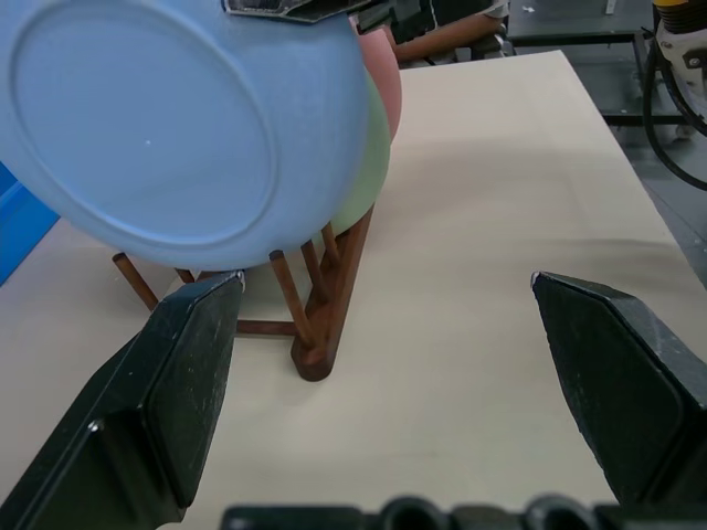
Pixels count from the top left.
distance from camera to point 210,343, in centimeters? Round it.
8 cm.
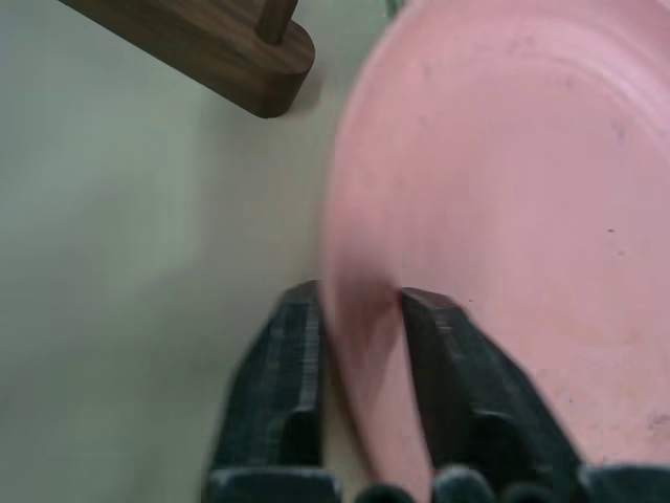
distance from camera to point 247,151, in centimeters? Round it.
13 cm.
